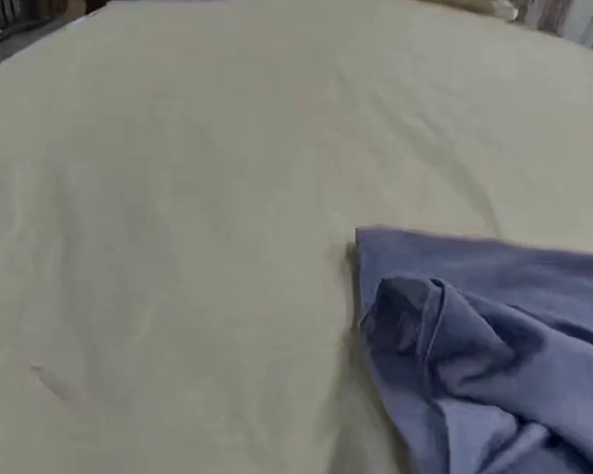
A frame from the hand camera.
- In terms of distance to the camera, which is greater: the surface at (443, 325) or the surface at (317, 9)? Reply in plain English.
- The surface at (317, 9), by depth.
- In terms of distance to the camera, which is greater: the surface at (581, 272) or the surface at (393, 153)? Reply in plain English.
- The surface at (393, 153), by depth.
- In terms of distance to the camera, which is greater: the surface at (86, 381) or the surface at (188, 132)? Reply in plain English.
- The surface at (188, 132), by depth.
- How far from the camera would you say the surface at (305, 123) is (centimeters)? Reply in plain English.
- It's about 39 centimeters away.
- Quick check: how far is the surface at (317, 9) from the surface at (393, 153) (centimeters)? Reply in plain English.
- ~49 centimeters
- Using depth, how far is the surface at (188, 132) from the surface at (443, 325) (centimeters)? Reply in plain English.
- Roughly 29 centimeters in a straight line.
- What's the straight distance from the surface at (581, 272) over to the surface at (305, 123) (centimeters)? Reply in plain English.
- The distance is about 27 centimeters.
